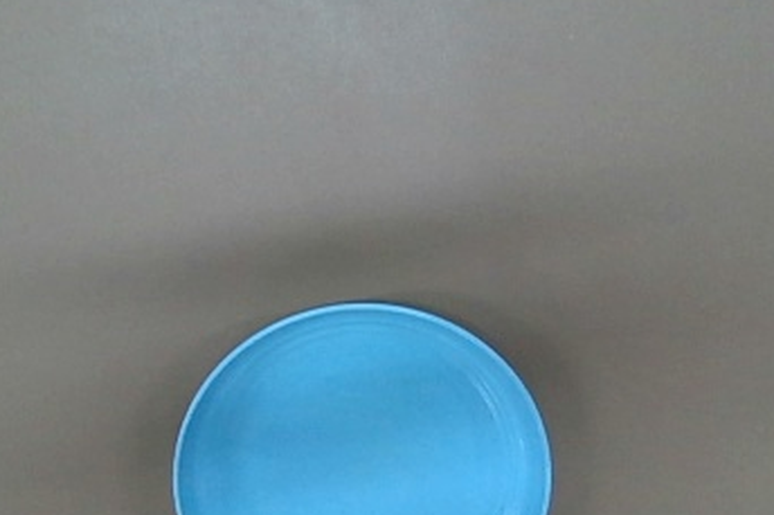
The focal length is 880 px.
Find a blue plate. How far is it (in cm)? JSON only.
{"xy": [361, 455], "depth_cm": 47.1}
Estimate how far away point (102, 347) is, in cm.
45.9
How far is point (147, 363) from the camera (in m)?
0.461
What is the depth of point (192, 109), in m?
0.429
